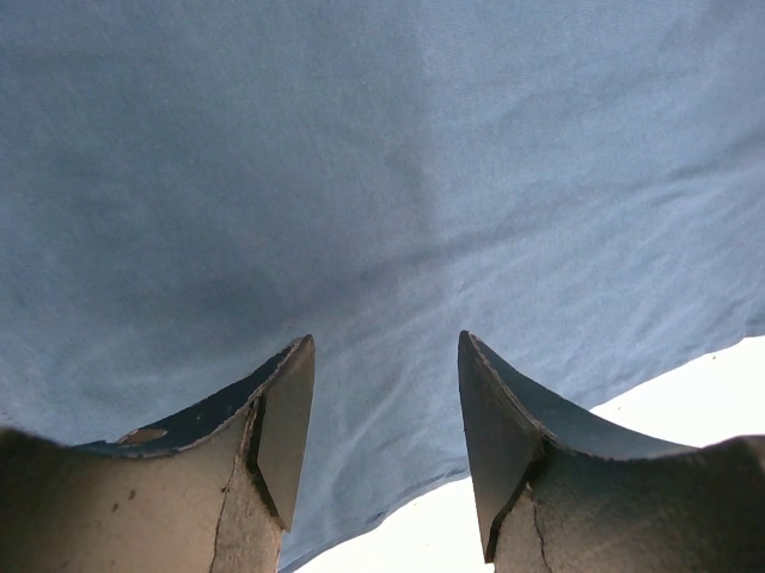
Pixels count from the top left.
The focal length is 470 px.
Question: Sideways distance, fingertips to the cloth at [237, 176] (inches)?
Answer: The horizontal offset in the image from the tool tip to the cloth at [237, 176] is 1.7 inches left.

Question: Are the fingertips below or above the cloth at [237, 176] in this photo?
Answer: The fingertips appear below the cloth at [237, 176] in the photo.

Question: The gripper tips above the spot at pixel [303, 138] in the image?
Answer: No.

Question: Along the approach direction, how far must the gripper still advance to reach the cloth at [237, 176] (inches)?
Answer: Ignoring sideways offset, the cloth at [237, 176] is ahead of the fingertips along the gripper's axis by 1.3 inches.

